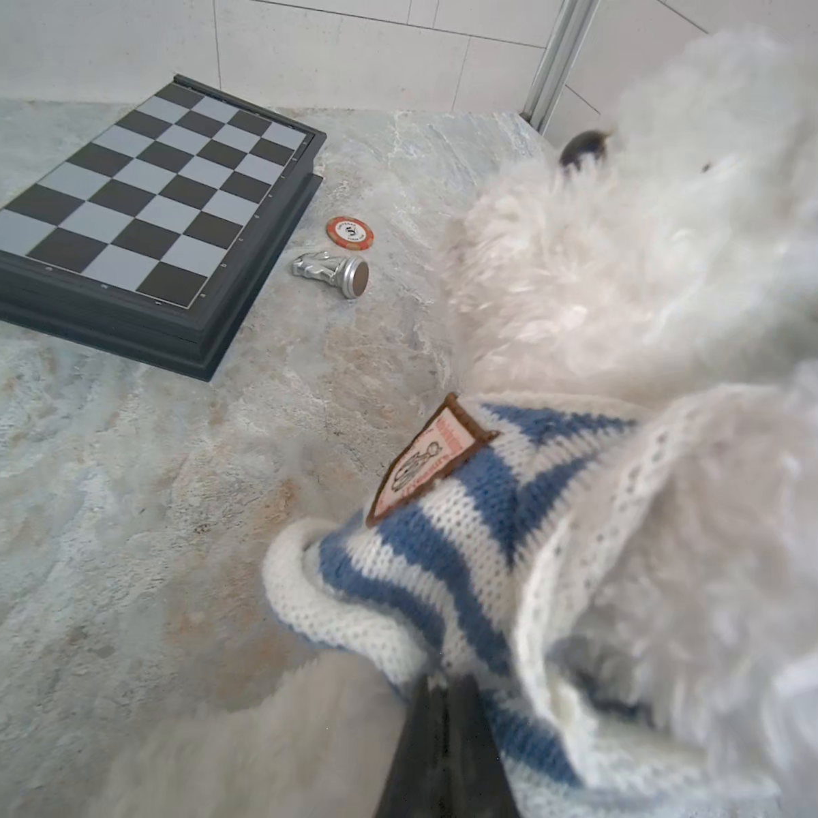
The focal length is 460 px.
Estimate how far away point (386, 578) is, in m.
0.096
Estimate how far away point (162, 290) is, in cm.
25.6
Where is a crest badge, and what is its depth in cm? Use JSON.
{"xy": [431, 457], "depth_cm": 10.5}
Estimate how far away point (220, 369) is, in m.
0.284
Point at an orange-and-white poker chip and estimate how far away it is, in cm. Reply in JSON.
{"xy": [349, 234], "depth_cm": 39.3}
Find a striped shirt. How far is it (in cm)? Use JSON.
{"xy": [449, 546], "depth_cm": 8.9}
